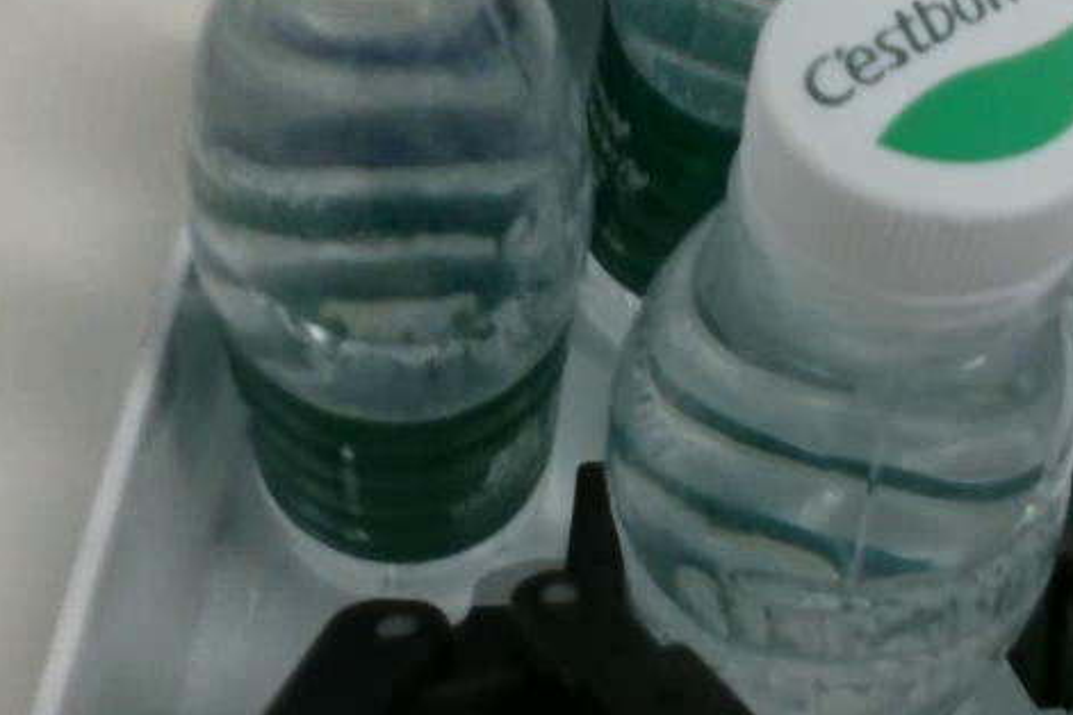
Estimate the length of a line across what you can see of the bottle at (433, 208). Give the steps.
Physical span ≈ 5.7 cm
Opposite edges: (192, 208), (588, 208)
Apparent span = 588 - 192 = 396 px
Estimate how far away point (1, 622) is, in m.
0.29
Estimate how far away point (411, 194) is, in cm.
17.9
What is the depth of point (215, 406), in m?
0.27
